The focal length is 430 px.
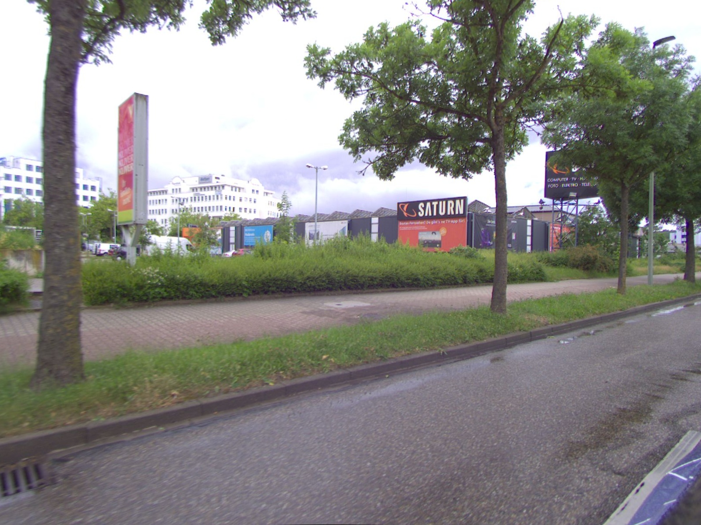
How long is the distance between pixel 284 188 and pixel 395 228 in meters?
21.2

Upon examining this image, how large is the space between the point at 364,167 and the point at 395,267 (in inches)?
205

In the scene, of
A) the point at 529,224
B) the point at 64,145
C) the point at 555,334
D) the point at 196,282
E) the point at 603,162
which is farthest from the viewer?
the point at 529,224

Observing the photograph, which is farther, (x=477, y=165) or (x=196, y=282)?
(x=477, y=165)

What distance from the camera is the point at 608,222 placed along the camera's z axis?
34647 mm

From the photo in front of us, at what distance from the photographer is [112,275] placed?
978 centimetres

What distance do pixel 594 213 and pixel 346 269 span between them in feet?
92.6

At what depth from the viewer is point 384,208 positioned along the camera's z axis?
48.0m

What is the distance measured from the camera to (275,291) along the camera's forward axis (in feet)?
41.8

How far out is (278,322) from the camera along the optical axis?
28.6 ft

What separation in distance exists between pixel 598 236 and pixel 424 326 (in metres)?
34.4

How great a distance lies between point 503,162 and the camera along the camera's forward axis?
9819 millimetres

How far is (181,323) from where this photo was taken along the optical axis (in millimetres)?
8186

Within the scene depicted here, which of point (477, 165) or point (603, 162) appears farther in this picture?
point (603, 162)

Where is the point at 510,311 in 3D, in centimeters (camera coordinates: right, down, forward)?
(352, 105, 976)

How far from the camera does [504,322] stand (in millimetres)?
8977

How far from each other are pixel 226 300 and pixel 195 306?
1.39m

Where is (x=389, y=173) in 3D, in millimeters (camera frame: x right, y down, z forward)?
(1154, -2586, 13127)

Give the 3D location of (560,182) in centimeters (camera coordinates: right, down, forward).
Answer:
(1618, -595, 3428)

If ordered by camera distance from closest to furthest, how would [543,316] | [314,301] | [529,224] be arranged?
[543,316]
[314,301]
[529,224]

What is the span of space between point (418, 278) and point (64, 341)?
1250cm

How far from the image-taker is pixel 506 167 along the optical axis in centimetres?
1194

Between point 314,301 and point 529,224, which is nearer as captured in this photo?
point 314,301
